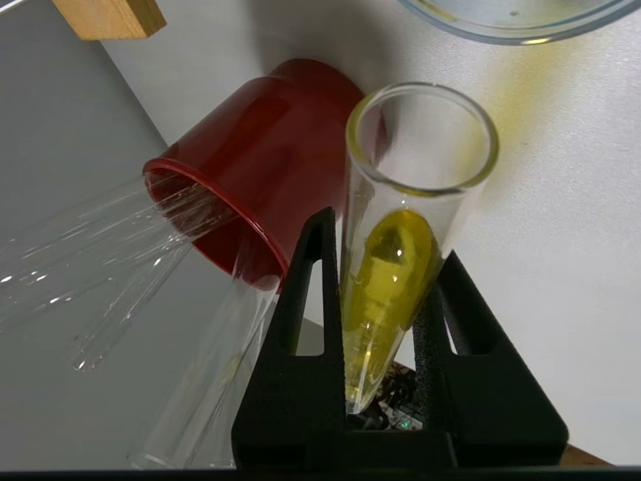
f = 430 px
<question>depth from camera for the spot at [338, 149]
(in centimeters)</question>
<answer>19.2 centimeters</answer>
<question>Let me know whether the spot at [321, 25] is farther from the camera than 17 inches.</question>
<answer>no</answer>
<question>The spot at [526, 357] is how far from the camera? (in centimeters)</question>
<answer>29.9 centimeters</answer>
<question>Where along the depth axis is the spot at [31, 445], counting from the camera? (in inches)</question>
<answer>14.5 inches</answer>
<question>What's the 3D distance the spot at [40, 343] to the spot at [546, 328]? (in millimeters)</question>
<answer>378 millimeters</answer>
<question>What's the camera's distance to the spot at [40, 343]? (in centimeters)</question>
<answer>35.3 centimeters</answer>
